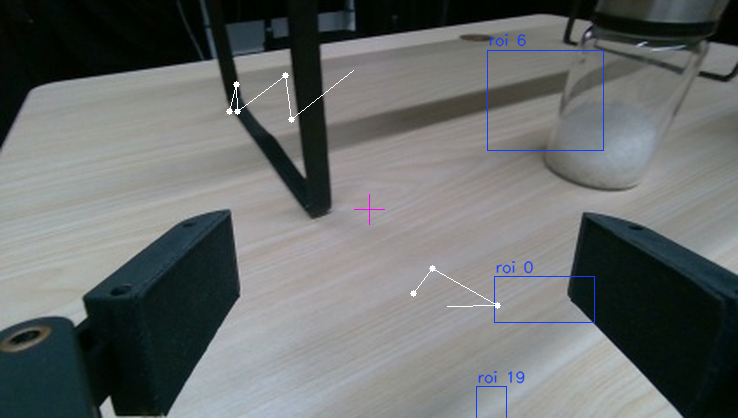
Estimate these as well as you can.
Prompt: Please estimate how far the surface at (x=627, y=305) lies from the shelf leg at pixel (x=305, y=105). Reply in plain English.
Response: Measured in 3D, the distance from the surface at (x=627, y=305) to the shelf leg at pixel (x=305, y=105) is 0.16 metres.

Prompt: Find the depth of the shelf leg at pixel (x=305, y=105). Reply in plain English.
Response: Along the camera's viewing axis, the shelf leg at pixel (x=305, y=105) is 0.20 metres out.

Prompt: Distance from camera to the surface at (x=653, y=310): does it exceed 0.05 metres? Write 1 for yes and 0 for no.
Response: 1

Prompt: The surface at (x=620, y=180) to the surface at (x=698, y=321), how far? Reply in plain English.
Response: The actual distance between the surface at (x=620, y=180) and the surface at (x=698, y=321) is close to 0.25 metres.

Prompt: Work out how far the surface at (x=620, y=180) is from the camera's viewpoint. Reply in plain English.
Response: The depth at the surface at (x=620, y=180) is 0.27 metres.

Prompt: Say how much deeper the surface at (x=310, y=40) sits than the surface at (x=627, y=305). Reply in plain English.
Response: Seen from the camera, the surface at (x=310, y=40) lies further off than the surface at (x=627, y=305) by about 0.10 metres.

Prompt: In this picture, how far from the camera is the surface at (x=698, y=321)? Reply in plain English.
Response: From the lens, the surface at (x=698, y=321) is about 0.06 metres away.

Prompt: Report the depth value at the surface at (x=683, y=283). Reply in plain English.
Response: The camera is separated from the surface at (x=683, y=283) by 0.07 metres.

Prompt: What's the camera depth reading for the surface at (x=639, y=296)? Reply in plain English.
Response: Seen from the camera, the surface at (x=639, y=296) lies at a depth of 0.08 metres.

